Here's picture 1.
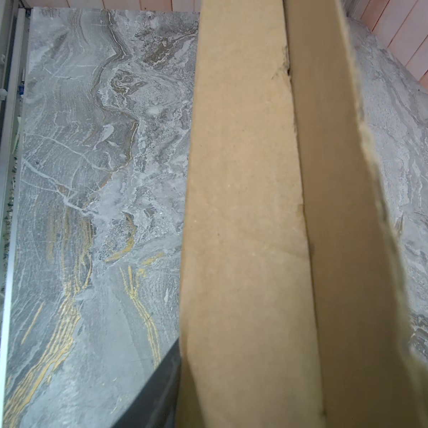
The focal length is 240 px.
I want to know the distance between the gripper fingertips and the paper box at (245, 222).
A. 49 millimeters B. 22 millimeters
A
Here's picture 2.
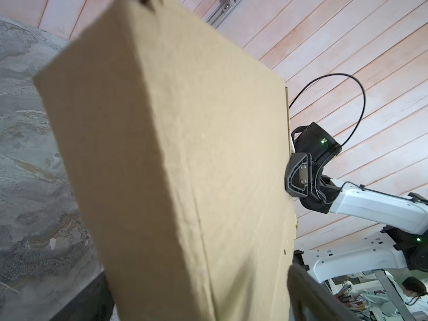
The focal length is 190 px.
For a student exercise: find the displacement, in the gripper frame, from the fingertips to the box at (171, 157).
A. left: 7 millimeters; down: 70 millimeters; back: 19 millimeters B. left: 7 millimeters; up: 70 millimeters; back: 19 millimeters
B
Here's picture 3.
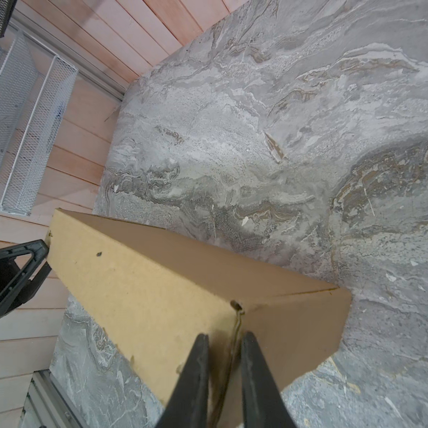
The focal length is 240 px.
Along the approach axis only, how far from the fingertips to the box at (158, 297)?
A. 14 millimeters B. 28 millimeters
B
